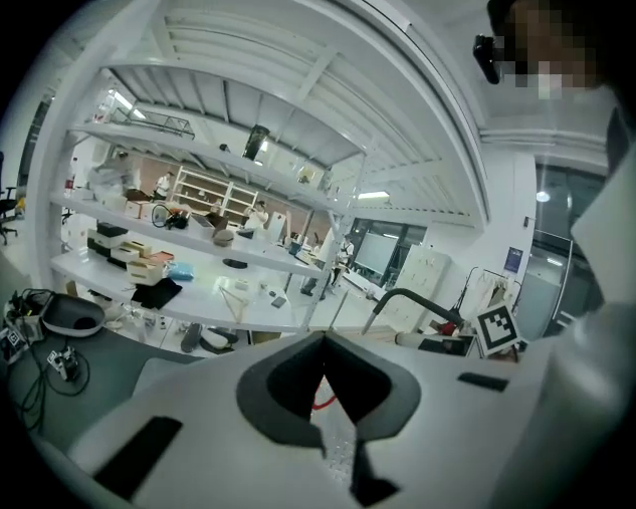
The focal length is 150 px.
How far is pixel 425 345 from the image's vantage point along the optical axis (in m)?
0.178

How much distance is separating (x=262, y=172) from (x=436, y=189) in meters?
3.133

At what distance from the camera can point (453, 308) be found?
2.237 metres

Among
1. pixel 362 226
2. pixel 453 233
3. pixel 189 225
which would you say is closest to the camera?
pixel 189 225

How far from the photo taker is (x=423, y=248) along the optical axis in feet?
9.743

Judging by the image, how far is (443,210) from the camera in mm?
2899

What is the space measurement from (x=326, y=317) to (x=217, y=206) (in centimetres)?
222.1

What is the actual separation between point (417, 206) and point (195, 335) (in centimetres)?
467.4

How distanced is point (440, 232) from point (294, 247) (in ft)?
12.203

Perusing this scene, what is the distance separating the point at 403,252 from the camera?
4.139m

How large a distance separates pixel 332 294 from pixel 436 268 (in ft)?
7.837

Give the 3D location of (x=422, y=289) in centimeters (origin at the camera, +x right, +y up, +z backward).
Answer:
(220.7, -74.2, -278.7)

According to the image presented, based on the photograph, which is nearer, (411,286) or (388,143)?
(388,143)

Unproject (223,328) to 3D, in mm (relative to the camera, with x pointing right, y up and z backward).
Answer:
(-800, -626, -1090)

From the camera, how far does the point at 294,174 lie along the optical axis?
834mm

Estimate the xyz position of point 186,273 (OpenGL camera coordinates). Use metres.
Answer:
(-0.970, -0.137, -0.916)

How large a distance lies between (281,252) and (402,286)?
3.160 m

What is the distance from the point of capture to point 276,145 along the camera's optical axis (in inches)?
43.68

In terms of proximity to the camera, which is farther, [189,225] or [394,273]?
[394,273]

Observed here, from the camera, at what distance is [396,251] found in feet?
13.963

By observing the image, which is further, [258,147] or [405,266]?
[405,266]

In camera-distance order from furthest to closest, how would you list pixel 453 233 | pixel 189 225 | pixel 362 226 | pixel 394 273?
pixel 362 226 → pixel 394 273 → pixel 453 233 → pixel 189 225

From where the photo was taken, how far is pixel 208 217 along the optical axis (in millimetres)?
743
